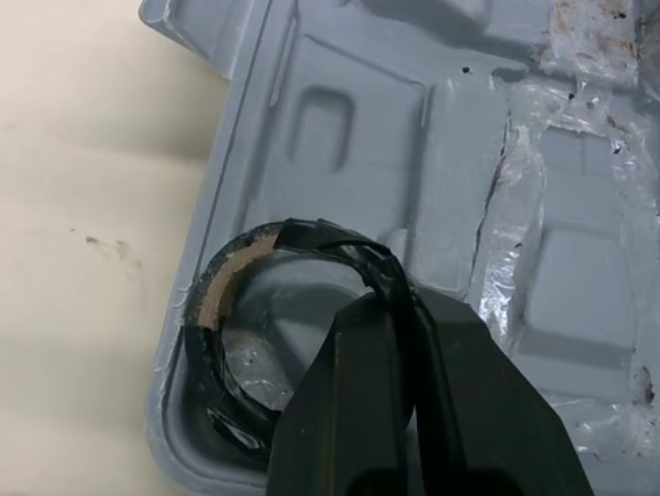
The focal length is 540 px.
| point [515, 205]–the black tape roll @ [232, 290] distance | 0.065m |
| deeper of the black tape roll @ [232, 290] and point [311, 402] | The black tape roll @ [232, 290] |
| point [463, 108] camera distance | 0.129m |
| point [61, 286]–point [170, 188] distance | 0.032m |
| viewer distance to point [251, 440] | 0.091m |
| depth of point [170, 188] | 0.126m |
